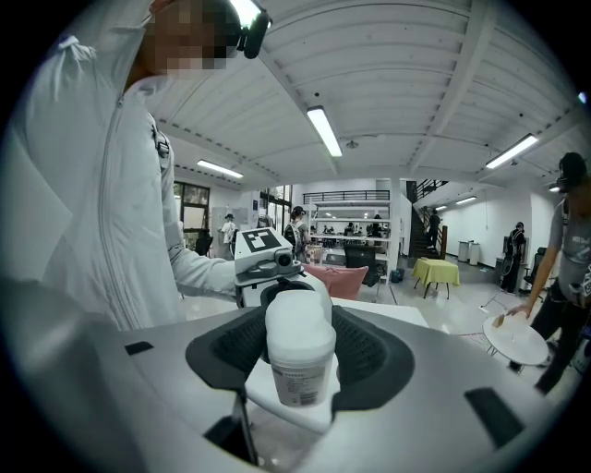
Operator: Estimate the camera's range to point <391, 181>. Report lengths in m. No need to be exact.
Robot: Roughly 3.2 meters.
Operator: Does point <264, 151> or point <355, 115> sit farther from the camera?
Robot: Point <264, 151>.
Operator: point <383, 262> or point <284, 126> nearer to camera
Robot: Point <284, 126>.
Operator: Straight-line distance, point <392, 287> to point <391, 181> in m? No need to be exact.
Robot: Roughly 2.7 meters.
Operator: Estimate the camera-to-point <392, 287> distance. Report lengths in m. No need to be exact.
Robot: Roughly 2.8 meters.
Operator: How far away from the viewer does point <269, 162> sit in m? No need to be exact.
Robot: Roughly 3.6 meters.
